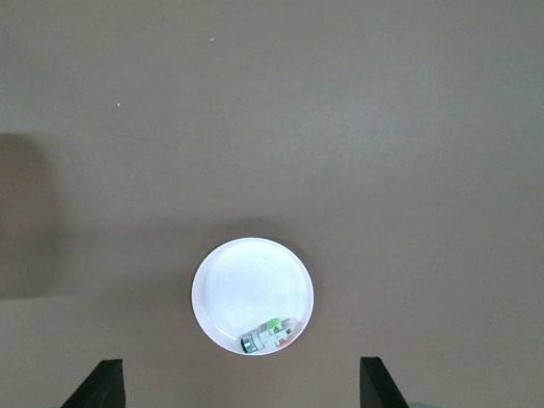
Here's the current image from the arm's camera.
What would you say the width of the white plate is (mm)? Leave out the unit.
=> 186
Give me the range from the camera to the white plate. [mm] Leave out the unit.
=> 621
